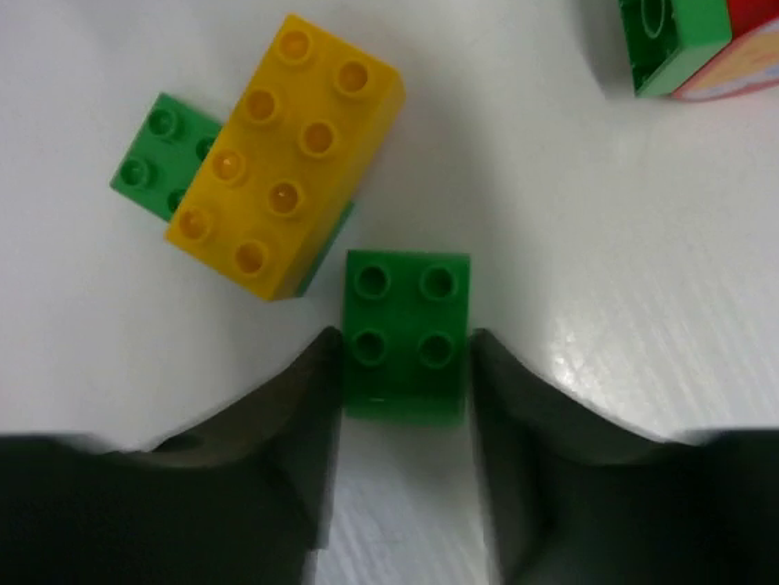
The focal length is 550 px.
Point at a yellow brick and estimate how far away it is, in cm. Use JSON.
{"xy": [265, 198], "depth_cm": 12.7}
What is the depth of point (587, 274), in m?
0.151
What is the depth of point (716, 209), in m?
0.148
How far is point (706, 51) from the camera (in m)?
0.108
